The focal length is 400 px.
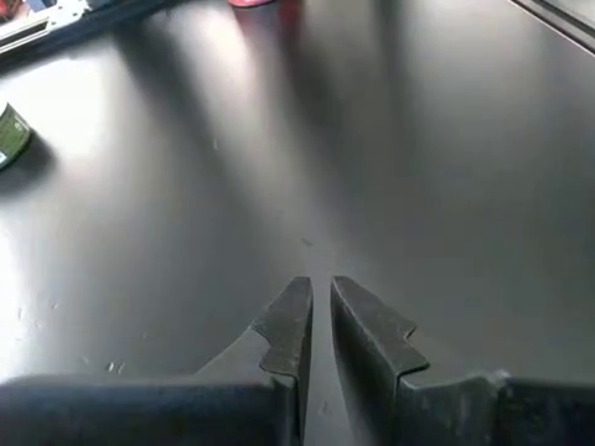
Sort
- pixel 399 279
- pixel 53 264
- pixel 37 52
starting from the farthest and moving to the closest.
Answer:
1. pixel 37 52
2. pixel 53 264
3. pixel 399 279

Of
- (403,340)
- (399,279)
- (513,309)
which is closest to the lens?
(403,340)

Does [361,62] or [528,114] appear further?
[361,62]

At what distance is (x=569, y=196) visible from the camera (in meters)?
0.201

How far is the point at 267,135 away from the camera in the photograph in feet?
0.948

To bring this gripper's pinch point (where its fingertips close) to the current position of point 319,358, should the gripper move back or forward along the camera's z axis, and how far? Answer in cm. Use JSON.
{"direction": "forward", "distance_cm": 7.1}

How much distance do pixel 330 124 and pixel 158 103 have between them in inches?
6.72

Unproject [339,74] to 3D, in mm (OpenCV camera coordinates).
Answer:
(32, -115, 313)

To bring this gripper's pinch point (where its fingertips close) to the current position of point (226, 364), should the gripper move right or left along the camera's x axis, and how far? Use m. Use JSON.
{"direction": "left", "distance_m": 0.018}

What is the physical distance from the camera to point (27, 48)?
50.8 centimetres

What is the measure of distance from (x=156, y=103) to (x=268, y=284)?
0.230m

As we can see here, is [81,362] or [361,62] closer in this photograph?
[81,362]

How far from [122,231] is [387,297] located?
0.587ft

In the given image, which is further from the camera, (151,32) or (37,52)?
(37,52)

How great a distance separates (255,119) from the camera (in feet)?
0.998

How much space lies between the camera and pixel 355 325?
79 millimetres

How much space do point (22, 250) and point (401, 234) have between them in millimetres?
259

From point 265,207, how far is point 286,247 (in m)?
0.035

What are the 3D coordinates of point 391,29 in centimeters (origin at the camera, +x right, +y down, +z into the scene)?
(7.8, -16.1, 33.6)

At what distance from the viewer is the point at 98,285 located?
24.1 centimetres

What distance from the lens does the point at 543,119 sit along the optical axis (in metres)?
0.236

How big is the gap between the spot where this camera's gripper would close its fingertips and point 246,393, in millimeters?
77

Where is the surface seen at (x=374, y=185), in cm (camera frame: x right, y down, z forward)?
(4.5, -2.2, 23.5)

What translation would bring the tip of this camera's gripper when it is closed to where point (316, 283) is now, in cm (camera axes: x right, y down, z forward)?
(0.2, 1.1, 9.6)

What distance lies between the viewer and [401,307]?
0.612 ft

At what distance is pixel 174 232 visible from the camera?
252 millimetres

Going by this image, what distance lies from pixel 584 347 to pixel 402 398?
14.2cm
